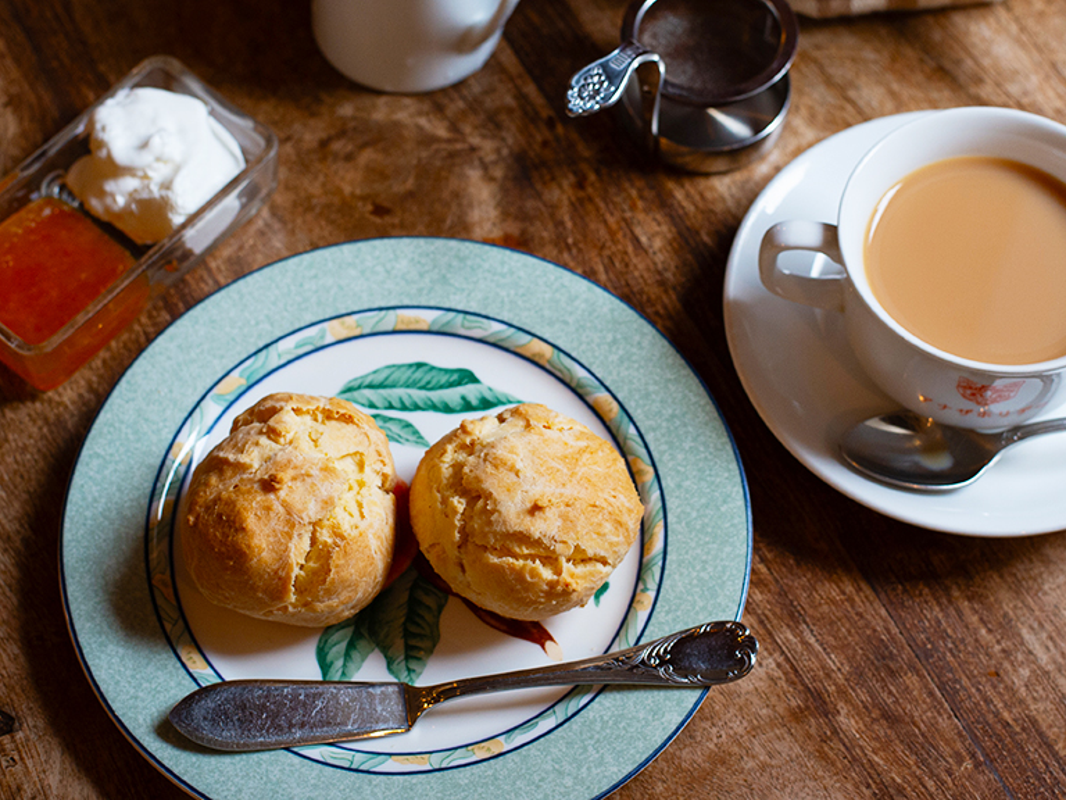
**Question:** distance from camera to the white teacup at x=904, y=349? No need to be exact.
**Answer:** ~43 cm

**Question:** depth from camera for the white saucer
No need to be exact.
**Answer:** ~45 cm

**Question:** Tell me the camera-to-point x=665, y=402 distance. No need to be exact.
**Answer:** ~46 cm

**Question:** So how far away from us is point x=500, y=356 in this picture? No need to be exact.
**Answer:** ~47 cm

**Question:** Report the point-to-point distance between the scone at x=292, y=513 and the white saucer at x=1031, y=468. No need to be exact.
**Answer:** ~21 cm

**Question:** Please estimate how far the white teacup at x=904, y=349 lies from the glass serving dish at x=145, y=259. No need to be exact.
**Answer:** ~23 cm

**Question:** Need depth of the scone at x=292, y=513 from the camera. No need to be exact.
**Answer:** ~41 cm

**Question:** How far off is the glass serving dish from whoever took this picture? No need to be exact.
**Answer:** ~47 cm

